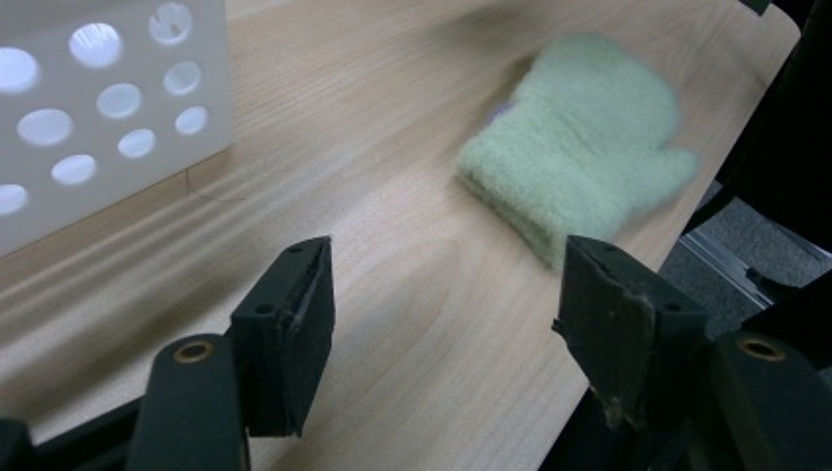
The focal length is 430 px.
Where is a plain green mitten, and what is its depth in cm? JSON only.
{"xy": [570, 165], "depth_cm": 15.6}
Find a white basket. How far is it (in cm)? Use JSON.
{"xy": [116, 91], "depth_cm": 9.3}
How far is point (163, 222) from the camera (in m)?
0.12
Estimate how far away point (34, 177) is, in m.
0.09
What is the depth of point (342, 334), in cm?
12.0
